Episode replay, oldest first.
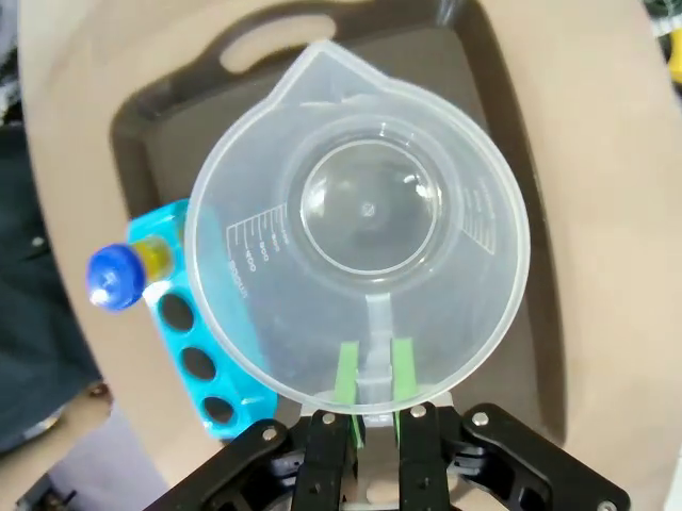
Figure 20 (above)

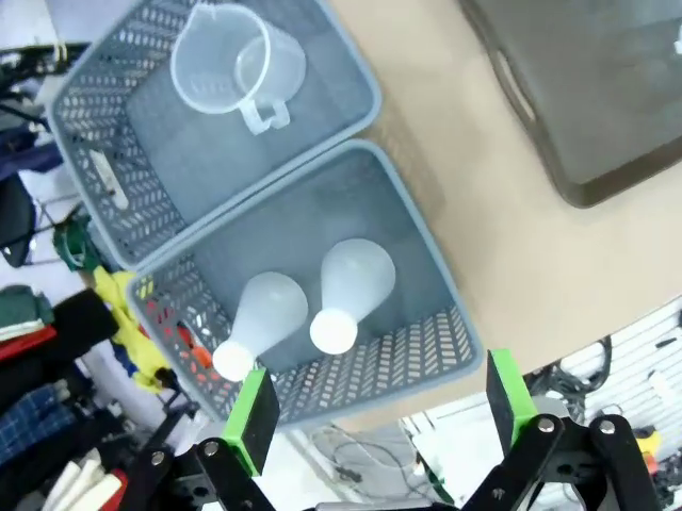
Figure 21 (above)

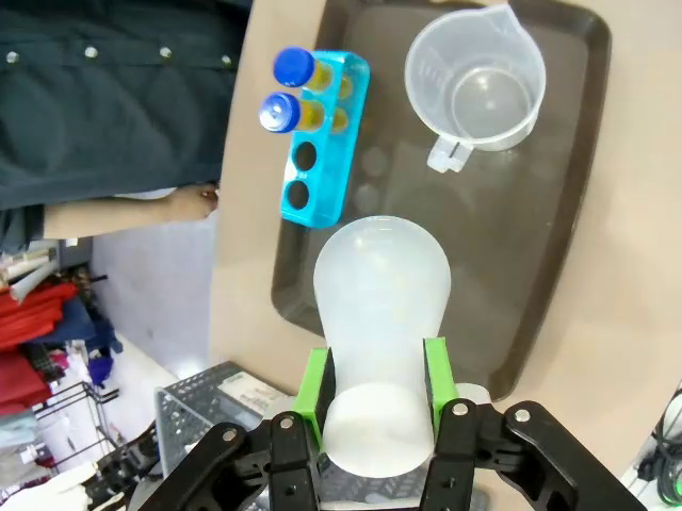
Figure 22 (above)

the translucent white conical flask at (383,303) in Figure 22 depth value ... 16.6 cm
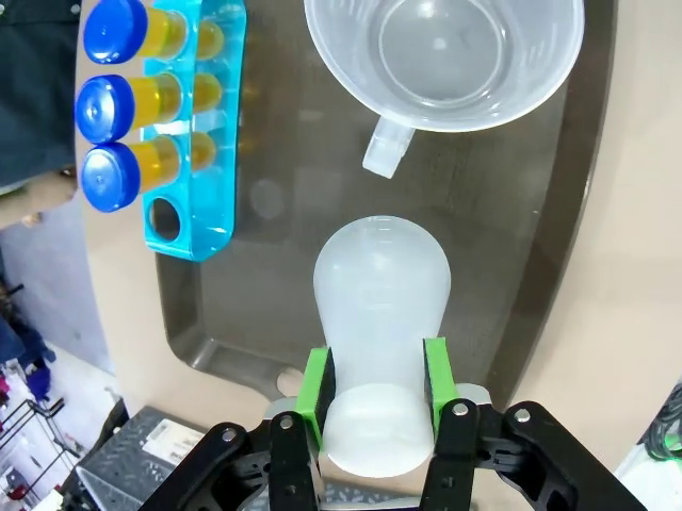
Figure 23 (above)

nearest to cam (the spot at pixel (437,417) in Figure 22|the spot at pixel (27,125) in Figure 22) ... The spot at pixel (437,417) in Figure 22
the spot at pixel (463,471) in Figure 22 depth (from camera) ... 8.0 cm
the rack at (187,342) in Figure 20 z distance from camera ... 24.0 cm
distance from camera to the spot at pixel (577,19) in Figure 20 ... 22.6 cm
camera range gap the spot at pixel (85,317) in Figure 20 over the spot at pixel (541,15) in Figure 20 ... 9.0 cm
